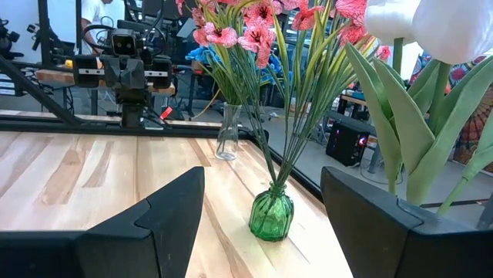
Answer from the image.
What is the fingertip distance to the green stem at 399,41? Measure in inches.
4.4 in
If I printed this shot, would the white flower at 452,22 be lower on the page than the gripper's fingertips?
No
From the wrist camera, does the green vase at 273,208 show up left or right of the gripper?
Right
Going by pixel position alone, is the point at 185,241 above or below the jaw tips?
Below
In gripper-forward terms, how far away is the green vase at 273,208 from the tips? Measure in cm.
21.7 cm
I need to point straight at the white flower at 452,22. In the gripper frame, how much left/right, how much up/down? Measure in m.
0.071 m to the right and 0.063 m up
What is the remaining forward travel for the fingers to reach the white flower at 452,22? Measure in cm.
1.1 cm
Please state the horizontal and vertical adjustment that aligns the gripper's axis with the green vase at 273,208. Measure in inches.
1.2 in to the right and 6.9 in down
